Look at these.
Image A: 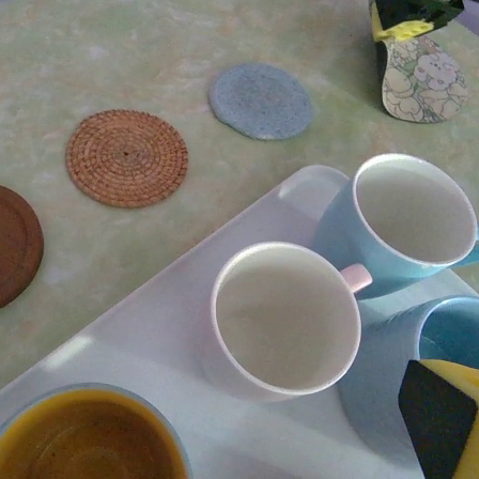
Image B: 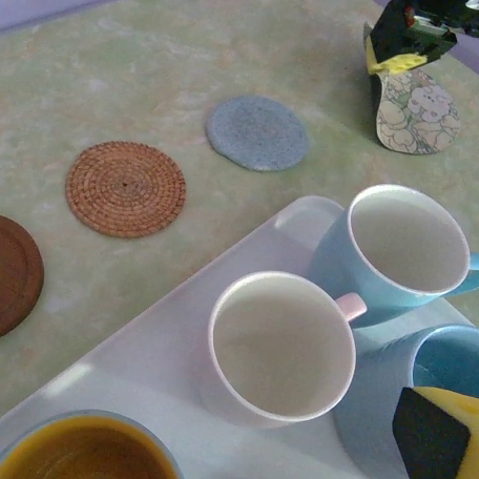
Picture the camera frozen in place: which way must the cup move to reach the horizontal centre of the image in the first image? right
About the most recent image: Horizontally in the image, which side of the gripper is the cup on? left
